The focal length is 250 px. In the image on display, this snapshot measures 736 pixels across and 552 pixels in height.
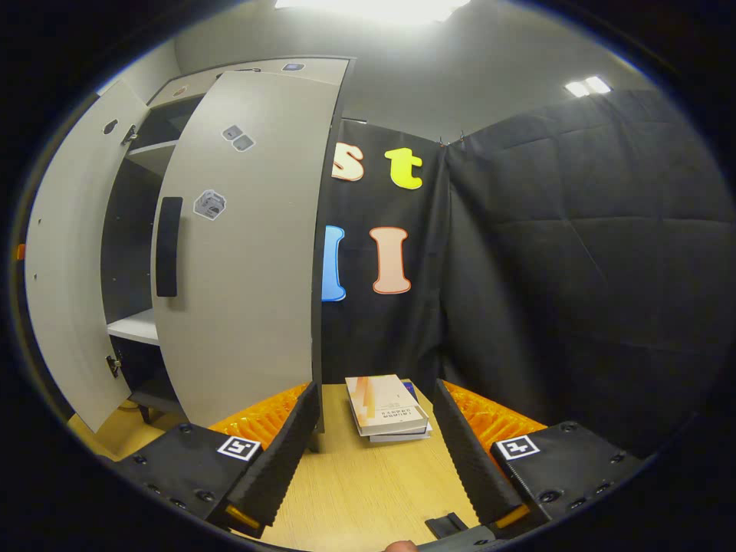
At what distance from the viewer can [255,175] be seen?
1.075 feet

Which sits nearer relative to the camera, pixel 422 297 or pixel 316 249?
pixel 316 249

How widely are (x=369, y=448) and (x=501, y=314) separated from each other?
2.169 ft

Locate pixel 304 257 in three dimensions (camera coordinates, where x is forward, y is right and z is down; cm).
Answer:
(36.4, -9.8, -3.2)

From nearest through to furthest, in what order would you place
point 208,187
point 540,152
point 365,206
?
1. point 208,187
2. point 540,152
3. point 365,206

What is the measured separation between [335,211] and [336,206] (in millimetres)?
24

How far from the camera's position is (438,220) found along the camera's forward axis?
1066 millimetres

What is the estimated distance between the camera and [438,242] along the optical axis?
3.473 feet

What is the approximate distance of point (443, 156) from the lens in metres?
1.108

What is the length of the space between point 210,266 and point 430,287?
890mm

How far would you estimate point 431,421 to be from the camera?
60.6cm

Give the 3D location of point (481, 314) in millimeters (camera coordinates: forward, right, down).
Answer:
(845, 433, 167)

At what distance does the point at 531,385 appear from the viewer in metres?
0.595

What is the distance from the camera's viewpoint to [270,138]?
0.324 m

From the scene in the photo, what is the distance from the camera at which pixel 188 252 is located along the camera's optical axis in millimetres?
313

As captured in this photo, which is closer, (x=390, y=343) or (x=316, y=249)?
(x=316, y=249)

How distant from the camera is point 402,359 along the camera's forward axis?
0.992 metres

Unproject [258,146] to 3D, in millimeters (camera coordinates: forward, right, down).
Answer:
(321, -186, -249)

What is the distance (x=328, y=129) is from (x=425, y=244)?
2.590 feet

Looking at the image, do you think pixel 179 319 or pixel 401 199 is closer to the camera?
pixel 179 319

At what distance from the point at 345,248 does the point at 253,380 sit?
0.630 meters

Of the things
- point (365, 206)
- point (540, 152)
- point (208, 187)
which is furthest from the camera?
point (365, 206)

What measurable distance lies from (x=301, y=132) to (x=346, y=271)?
605 millimetres
